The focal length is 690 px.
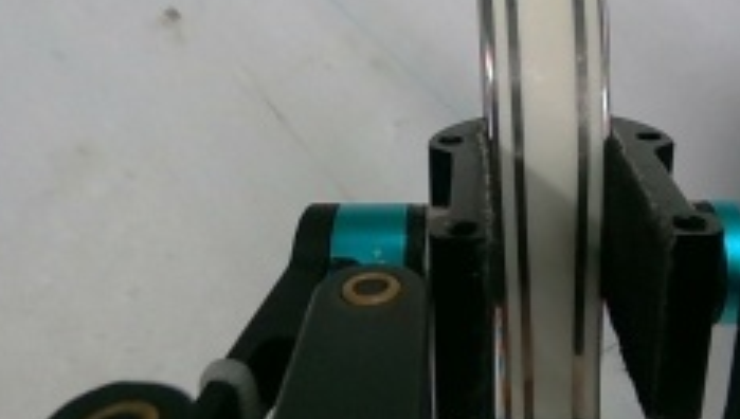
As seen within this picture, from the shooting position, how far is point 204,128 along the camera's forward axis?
210mm

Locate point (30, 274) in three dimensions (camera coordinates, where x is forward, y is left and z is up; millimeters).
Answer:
(225, 100, -19)

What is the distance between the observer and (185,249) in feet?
0.672

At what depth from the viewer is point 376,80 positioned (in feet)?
0.627

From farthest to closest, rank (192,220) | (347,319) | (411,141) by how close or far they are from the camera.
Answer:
(192,220)
(411,141)
(347,319)

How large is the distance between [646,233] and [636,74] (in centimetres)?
10.2

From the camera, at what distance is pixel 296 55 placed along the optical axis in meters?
0.203

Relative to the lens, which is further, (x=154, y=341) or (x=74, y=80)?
(x=74, y=80)

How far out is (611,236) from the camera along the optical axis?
3.47 inches

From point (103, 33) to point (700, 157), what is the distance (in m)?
0.187

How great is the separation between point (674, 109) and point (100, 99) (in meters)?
0.172

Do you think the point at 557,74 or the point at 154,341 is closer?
the point at 557,74

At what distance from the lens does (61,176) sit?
0.228m

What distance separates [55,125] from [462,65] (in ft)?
0.438

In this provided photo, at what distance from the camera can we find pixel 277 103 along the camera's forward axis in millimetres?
202

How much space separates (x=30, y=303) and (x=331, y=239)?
0.545 ft

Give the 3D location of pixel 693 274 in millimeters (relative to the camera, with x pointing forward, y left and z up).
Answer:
(70, -35, -7)

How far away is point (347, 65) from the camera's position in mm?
195

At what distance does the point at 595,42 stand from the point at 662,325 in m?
0.036

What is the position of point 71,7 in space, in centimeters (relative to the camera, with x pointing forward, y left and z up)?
(24.1, 9.8, 6.8)

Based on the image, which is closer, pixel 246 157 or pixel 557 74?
pixel 557 74

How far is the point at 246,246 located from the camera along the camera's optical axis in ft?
0.647

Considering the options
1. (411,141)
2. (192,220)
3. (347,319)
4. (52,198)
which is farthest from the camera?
(52,198)
